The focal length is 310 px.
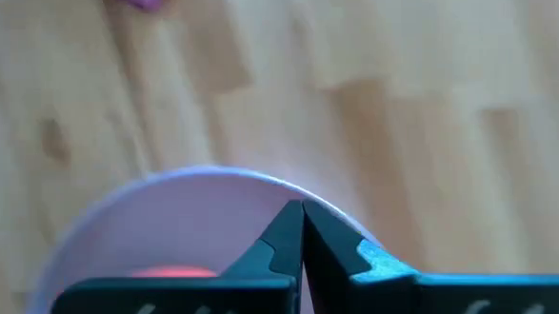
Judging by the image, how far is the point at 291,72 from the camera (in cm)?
21.0

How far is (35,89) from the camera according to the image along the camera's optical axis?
0.725 feet

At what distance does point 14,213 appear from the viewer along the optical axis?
0.224m

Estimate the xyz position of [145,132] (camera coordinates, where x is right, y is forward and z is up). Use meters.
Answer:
(-0.095, 0.216, 0.017)

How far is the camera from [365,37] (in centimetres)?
20.6

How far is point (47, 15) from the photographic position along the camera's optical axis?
21.9 centimetres

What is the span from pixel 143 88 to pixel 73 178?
84mm

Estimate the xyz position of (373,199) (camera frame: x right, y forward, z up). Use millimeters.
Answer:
(63, 208, -28)

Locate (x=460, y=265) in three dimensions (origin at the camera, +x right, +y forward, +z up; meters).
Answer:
(0.120, 0.205, -0.072)

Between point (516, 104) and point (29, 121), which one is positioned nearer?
point (516, 104)

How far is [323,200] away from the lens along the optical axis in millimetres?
209

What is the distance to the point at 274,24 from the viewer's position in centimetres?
20.9

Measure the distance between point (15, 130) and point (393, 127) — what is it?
270 mm

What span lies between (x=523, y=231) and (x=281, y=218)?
19.8 centimetres

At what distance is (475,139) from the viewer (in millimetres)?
203

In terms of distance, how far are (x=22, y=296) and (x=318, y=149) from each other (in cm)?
24.5

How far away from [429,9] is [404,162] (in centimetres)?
10.1

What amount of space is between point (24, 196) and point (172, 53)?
15.3 centimetres

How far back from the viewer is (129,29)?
215mm

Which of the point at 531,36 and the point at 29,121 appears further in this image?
the point at 29,121
